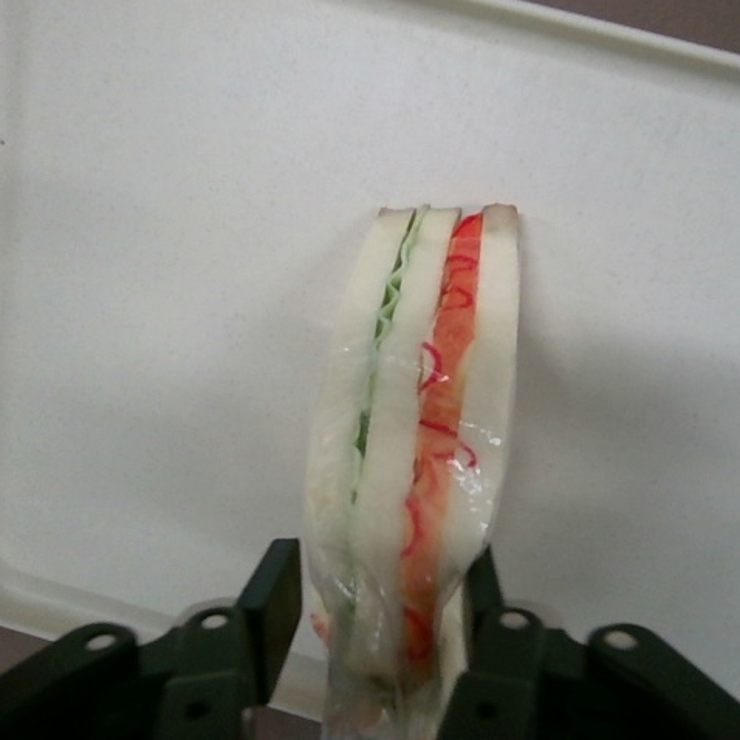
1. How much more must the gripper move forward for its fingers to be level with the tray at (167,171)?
Roughly 6 cm
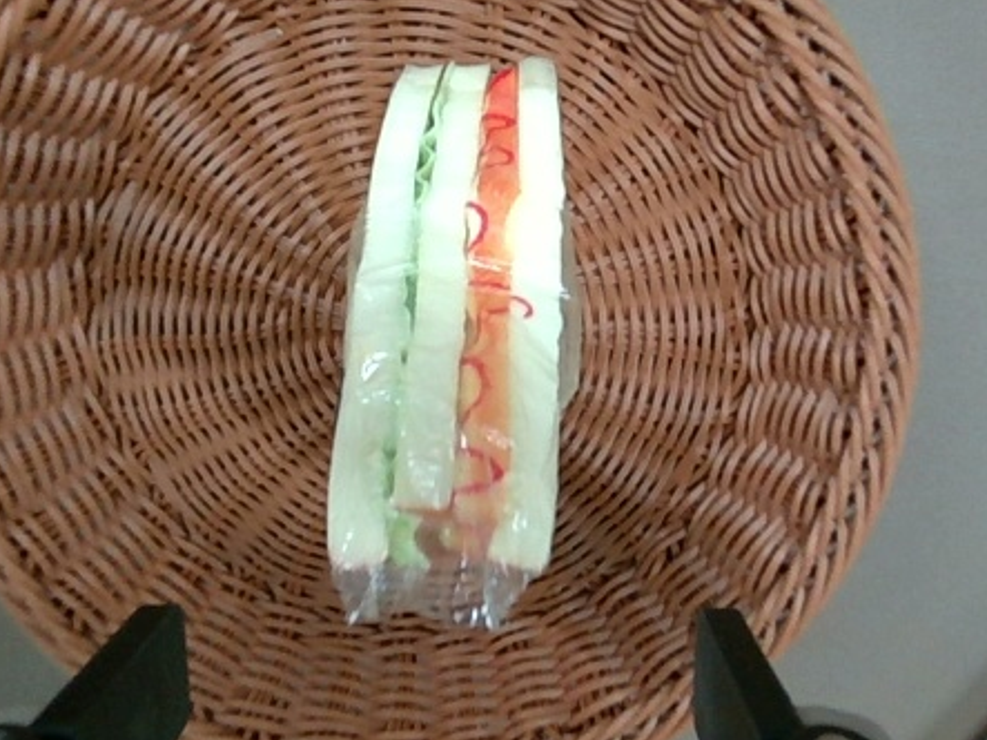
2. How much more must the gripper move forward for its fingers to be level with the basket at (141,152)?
Roughly 13 cm
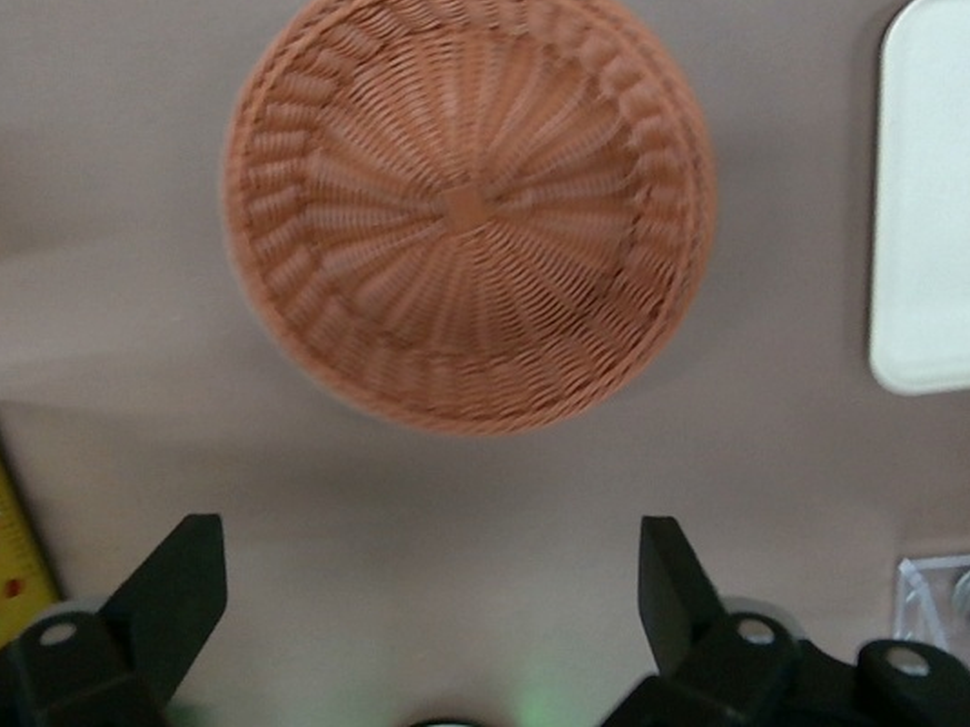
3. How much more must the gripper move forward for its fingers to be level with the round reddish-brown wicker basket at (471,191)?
Roughly 30 cm
